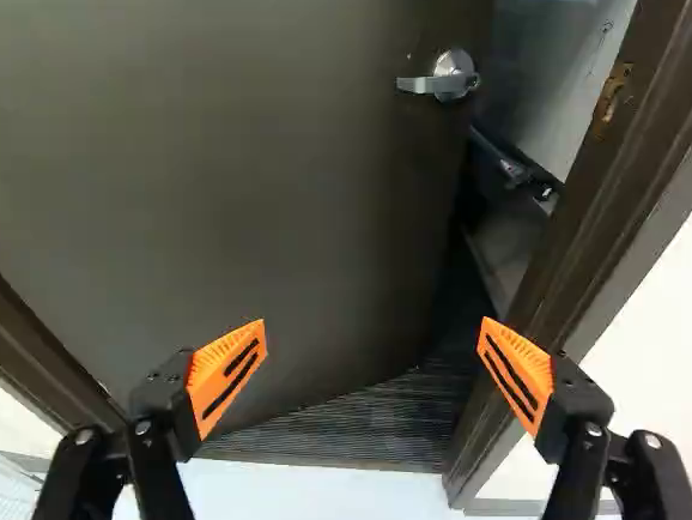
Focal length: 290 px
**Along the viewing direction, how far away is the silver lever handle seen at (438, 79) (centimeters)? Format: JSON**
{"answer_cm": 47.9}

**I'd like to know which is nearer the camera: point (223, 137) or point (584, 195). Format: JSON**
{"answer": "point (584, 195)"}

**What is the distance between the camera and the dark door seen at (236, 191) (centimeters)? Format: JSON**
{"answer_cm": 54.2}

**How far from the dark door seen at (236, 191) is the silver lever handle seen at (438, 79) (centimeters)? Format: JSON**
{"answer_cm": 40.8}

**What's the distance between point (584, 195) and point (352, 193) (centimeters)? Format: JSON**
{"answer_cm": 40.9}

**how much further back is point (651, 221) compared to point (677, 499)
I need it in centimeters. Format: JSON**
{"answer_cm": 16.3}

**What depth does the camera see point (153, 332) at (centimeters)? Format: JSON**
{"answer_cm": 65.7}

